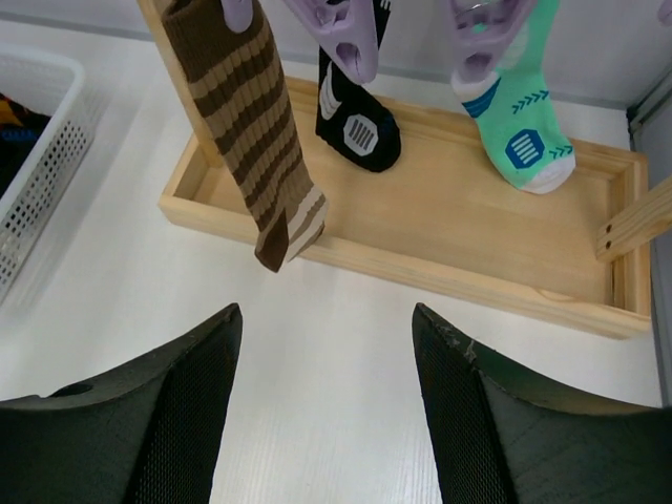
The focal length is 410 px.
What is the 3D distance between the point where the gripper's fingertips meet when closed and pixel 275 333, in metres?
0.341

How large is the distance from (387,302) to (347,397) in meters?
0.119

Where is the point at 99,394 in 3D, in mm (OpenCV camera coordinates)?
(-41, 24, 71)

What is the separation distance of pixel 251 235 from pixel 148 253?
138mm

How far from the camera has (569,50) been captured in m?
0.581

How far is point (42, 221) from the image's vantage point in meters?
0.517

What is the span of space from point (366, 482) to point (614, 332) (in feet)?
1.051

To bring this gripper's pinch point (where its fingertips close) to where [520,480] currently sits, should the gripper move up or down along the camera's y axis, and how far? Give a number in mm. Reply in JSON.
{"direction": "down", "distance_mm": 17}

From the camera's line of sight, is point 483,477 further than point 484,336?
No

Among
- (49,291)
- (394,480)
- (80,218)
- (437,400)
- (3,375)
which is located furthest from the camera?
(80,218)

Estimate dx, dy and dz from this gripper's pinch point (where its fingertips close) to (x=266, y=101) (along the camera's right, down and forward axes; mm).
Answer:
(-36, -107, 83)

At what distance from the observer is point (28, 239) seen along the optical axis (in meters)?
0.499

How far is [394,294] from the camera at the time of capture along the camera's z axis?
0.496 metres

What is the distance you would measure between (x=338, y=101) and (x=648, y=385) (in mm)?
472

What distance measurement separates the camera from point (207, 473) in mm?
108

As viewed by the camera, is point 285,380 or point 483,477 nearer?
point 483,477

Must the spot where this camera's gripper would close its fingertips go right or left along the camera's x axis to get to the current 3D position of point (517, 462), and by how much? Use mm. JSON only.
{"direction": "right", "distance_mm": 33}

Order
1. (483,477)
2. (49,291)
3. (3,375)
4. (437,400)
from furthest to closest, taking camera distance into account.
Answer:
(49,291)
(3,375)
(437,400)
(483,477)

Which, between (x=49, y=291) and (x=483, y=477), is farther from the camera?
(x=49, y=291)

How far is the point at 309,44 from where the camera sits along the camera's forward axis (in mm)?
648

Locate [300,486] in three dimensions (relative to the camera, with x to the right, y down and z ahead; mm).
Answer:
(-36, 235, 415)

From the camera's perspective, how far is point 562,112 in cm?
61.7

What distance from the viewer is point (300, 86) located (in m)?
0.564

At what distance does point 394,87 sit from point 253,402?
494 millimetres

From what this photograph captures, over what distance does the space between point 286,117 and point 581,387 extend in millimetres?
433

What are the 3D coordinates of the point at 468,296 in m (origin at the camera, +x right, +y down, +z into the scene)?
(0.154, 0.048, 0.477)

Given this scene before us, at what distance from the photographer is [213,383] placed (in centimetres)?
11.2
